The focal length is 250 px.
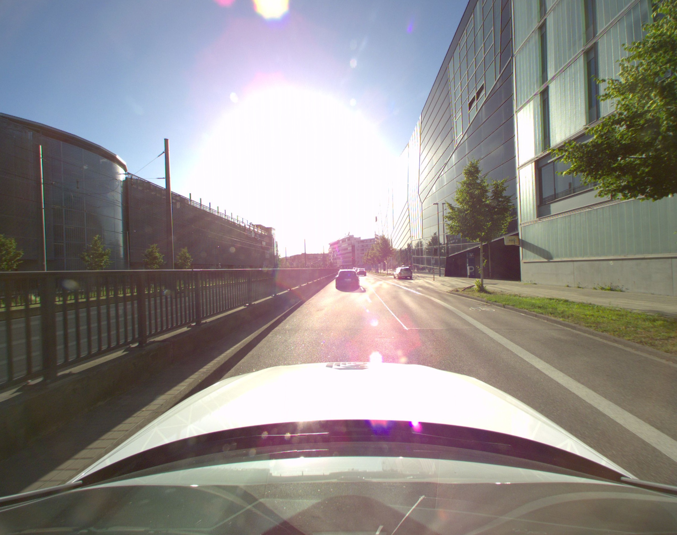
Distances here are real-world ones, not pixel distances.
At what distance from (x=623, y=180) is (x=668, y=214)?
21.7 feet

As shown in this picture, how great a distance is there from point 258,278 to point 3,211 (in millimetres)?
50803

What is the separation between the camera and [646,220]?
9.58 metres

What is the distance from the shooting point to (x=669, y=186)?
4845mm

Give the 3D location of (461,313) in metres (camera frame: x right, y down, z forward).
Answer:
(3.75, 1.49, 8.00)

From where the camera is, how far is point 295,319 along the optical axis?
7.41 m

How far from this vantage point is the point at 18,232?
1472 inches

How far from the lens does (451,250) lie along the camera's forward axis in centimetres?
2747

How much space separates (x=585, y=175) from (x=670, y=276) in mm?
7477

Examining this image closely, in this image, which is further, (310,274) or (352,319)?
(310,274)

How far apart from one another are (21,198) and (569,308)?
60.5 metres

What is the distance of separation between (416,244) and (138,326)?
56267 mm

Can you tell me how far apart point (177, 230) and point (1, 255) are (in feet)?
148

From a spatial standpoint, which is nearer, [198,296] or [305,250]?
[198,296]

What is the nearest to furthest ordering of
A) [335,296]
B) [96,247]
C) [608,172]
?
[608,172] → [335,296] → [96,247]

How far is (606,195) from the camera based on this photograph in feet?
17.9

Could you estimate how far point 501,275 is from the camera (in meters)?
24.0

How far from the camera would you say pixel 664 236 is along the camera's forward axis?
356 inches

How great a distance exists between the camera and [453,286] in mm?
16441

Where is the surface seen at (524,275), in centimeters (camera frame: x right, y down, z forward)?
(1155, 58, 1616)

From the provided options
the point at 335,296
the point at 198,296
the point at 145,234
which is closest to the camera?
the point at 198,296

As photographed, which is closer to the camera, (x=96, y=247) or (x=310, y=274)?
(x=310, y=274)

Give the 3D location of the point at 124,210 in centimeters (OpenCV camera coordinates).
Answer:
(-4633, -1155, 5364)
